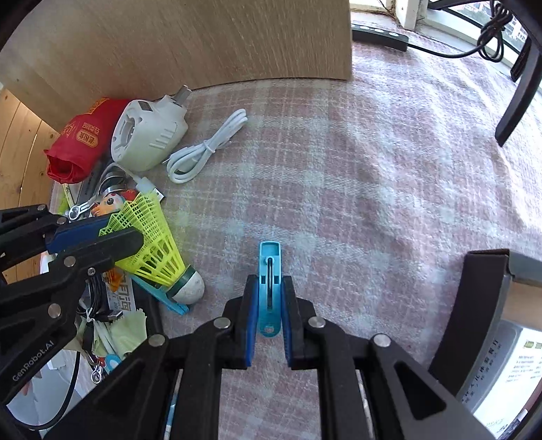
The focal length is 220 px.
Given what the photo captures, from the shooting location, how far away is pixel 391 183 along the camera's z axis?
0.376 feet

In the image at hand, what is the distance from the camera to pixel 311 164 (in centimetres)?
13.0

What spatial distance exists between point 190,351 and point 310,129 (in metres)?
0.139

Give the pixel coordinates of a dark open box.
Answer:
(478, 306)

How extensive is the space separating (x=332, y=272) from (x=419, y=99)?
0.461 feet

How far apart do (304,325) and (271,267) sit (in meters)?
0.045

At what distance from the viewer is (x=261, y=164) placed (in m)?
0.139

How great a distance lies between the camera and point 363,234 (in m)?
0.116

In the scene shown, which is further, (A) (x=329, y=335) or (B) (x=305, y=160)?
(B) (x=305, y=160)

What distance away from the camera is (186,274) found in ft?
0.426

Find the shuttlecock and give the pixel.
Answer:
[157, 251]

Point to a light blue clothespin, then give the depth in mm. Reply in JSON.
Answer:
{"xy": [269, 252], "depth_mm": 123}

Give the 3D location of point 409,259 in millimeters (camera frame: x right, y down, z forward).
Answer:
(82, 23, 106)

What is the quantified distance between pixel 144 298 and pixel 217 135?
0.135 metres

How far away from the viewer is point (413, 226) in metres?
0.108

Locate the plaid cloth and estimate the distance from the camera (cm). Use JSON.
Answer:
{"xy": [373, 167], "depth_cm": 11.9}

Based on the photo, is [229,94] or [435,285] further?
[229,94]

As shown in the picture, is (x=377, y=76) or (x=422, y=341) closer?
(x=422, y=341)

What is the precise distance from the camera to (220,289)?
0.137m

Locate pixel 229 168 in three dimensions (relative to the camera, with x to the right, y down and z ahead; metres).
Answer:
(-0.029, -0.036, 0.146)

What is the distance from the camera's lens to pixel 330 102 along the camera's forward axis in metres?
0.131
